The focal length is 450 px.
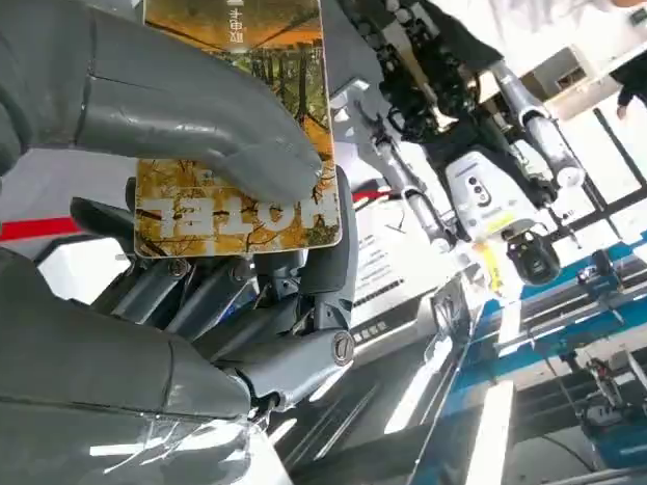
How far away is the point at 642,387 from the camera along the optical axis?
1.864 m

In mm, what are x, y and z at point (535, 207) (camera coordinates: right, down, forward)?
(900, -150, 1934)

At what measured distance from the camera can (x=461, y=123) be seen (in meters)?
1.988

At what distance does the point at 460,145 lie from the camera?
2002 mm

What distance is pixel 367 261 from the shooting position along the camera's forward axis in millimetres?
10212

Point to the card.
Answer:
(227,220)

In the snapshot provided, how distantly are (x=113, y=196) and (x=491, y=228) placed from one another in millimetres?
2791

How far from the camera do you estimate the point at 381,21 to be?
2241mm

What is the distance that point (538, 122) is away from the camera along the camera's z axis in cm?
188.3

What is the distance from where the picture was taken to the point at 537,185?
1.964 meters

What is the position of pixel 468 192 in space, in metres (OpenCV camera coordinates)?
(0.634, -0.218, 1.986)

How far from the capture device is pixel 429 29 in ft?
6.888
